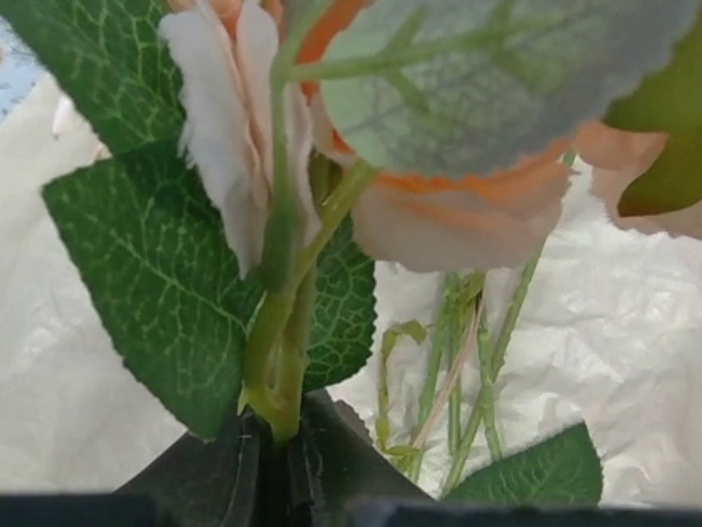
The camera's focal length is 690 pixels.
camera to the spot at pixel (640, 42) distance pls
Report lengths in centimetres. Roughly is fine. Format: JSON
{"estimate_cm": 7}
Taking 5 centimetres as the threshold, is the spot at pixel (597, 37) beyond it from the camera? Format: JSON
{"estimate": true}
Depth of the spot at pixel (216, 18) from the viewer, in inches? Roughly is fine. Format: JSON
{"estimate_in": 3}
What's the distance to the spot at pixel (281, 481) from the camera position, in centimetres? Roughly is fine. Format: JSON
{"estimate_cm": 9}
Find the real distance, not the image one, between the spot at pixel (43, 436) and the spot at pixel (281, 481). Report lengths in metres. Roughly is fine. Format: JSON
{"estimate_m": 0.31}
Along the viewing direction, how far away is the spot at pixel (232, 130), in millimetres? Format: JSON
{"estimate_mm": 86}
